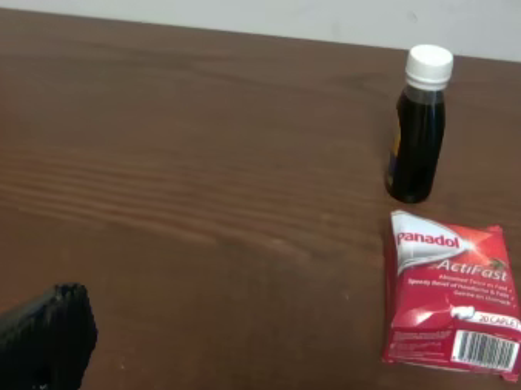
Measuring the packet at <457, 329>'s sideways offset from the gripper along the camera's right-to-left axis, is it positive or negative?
Negative.
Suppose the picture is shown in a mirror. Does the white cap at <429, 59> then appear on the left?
Yes.
